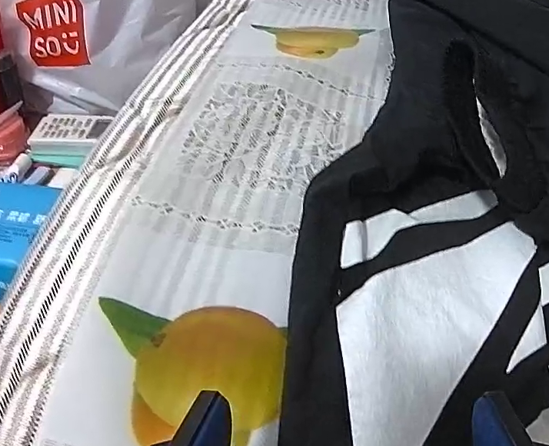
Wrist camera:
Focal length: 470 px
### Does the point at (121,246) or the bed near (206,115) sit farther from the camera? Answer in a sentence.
For the point at (121,246) versus the bed near (206,115), the deeper object is the bed near (206,115).

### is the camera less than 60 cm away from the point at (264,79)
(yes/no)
Yes

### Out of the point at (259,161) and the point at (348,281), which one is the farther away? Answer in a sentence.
From the camera's viewpoint, the farther of the point at (259,161) and the point at (348,281) is the point at (259,161).

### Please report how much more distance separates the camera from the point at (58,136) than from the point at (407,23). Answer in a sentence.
Compared with the point at (407,23), the point at (58,136) is farther from the lens by 15.1 cm.

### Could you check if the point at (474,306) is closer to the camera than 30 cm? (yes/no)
Yes

